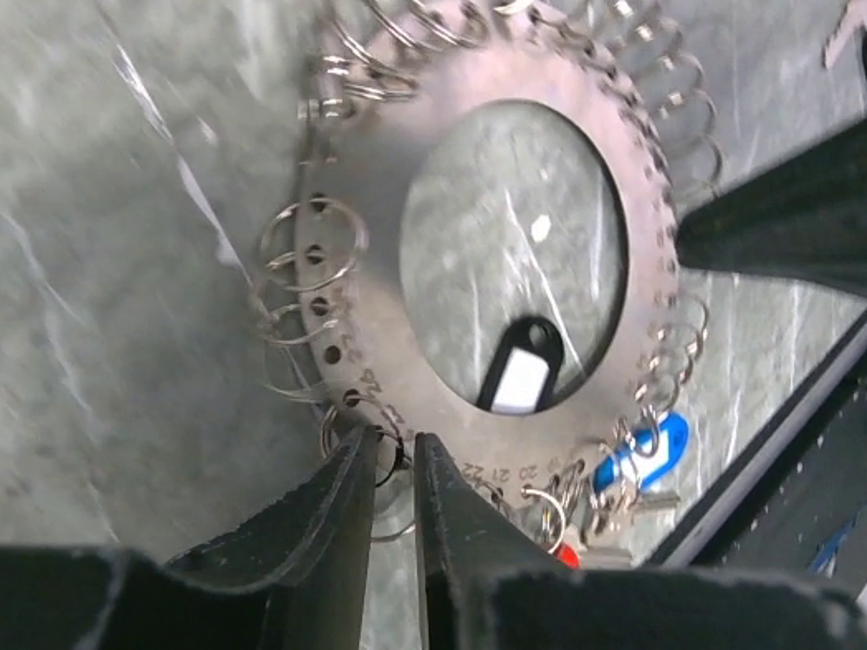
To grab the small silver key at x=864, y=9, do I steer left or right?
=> Right
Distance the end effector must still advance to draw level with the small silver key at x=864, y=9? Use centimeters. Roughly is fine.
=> 22 cm
